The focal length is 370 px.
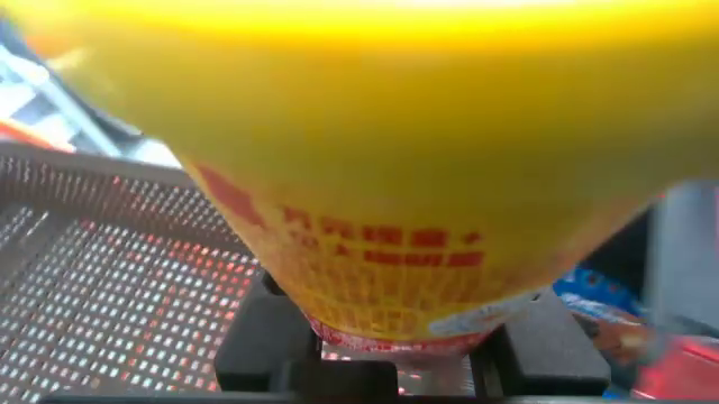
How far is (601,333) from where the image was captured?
17.36 inches

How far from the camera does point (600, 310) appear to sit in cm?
46.0

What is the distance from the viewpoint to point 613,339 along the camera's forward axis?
43.6cm
